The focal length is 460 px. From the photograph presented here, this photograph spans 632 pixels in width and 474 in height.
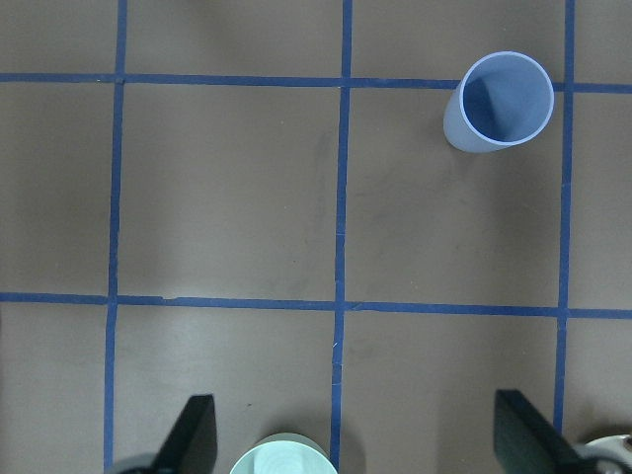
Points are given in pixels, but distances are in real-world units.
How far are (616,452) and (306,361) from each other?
338 millimetres

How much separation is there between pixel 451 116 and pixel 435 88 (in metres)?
0.079

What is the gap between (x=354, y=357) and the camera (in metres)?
0.493

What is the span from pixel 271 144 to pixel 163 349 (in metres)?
0.248

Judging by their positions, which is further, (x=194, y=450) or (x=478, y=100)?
(x=478, y=100)

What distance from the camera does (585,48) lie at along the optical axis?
1.578ft

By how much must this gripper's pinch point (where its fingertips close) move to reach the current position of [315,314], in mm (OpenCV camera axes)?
(-14, 24, 332)

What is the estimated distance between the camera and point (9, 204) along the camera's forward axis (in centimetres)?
49.3

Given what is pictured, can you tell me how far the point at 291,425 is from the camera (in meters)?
0.496

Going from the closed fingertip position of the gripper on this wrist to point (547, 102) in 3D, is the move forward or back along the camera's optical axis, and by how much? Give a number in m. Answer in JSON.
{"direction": "forward", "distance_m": 0.225}

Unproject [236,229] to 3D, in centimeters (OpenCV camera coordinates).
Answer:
(-8.6, -1.0, 49.1)

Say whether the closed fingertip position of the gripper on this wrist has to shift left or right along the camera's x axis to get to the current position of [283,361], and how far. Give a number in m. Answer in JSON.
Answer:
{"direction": "left", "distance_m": 0.048}

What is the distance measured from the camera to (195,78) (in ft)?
1.597

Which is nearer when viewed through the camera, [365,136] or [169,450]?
[169,450]

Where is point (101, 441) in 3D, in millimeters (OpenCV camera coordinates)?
(-235, 221, 496)

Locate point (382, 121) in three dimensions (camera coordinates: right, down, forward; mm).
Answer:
(69, -124, 486)

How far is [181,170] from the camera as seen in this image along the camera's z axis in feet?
1.607

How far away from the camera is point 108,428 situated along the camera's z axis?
496 mm

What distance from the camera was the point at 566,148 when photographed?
48.4 centimetres

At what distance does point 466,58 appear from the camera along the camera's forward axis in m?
0.483

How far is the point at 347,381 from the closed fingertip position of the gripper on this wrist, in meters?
0.348

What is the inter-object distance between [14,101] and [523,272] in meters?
0.575

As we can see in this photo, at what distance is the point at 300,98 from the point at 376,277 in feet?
0.681

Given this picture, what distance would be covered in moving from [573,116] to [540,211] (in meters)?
0.107

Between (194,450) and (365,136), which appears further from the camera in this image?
(365,136)
